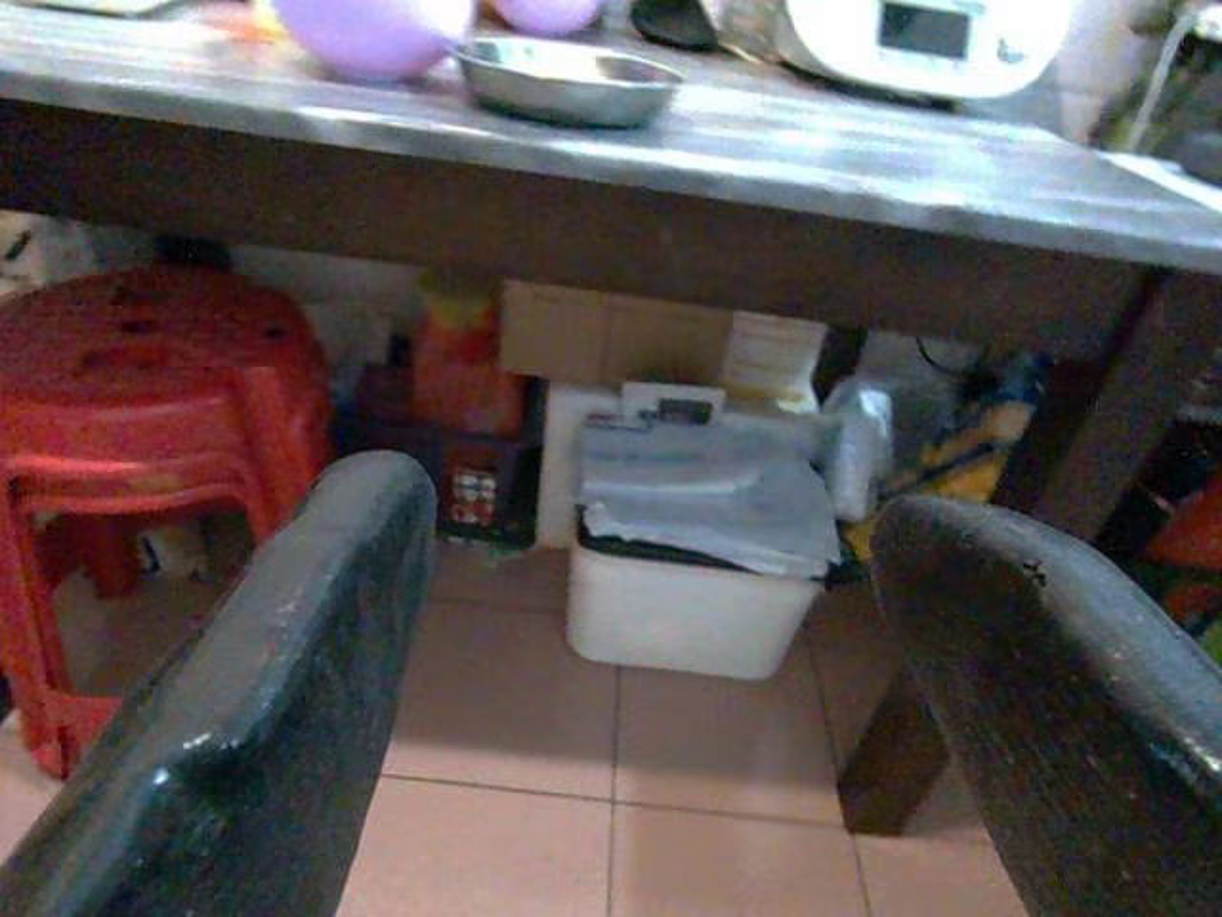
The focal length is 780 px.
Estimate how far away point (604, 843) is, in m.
0.844
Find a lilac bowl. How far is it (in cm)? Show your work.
Pixel: (371, 39)
Endpoints: (296, 41), (459, 41)
Size in pixels = 459 - 296 = 163 px
True size: about 10.2 cm
Depth = focal length * true size / size in pixels = 780 * 10.2 / 163 = 48.8 cm
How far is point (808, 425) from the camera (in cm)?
106.9
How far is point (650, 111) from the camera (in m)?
0.479
